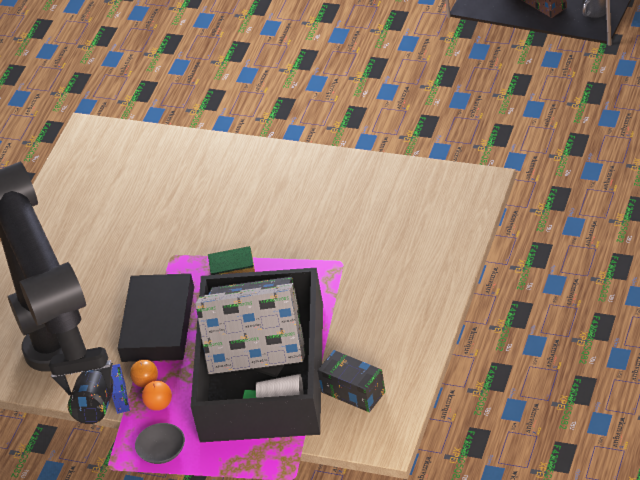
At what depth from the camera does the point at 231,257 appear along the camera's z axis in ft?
16.386

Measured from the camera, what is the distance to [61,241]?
5.158 meters

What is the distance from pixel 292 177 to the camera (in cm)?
521.4

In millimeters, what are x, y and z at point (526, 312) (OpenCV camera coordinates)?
(535, 188, 5650)

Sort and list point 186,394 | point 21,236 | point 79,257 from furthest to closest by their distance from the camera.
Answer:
point 79,257
point 186,394
point 21,236

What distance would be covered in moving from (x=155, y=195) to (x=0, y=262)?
40.3 centimetres

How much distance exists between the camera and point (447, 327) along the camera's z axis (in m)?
4.813

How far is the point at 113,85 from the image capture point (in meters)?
6.494

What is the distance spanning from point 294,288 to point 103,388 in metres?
0.576

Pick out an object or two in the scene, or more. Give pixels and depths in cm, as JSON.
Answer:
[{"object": "bowl", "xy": [160, 443], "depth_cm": 467.6}, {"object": "box", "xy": [351, 381], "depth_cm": 463.7}]

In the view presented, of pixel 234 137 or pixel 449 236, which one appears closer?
pixel 449 236

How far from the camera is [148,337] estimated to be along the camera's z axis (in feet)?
15.877

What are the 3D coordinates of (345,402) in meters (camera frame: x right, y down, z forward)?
(0.055, 0.350, 4.696)

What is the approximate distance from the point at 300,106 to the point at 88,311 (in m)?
1.523

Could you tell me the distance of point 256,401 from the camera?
14.997ft

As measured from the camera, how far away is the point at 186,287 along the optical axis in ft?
16.186

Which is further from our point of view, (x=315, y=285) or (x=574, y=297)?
(x=574, y=297)

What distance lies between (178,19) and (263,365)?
222.7 cm
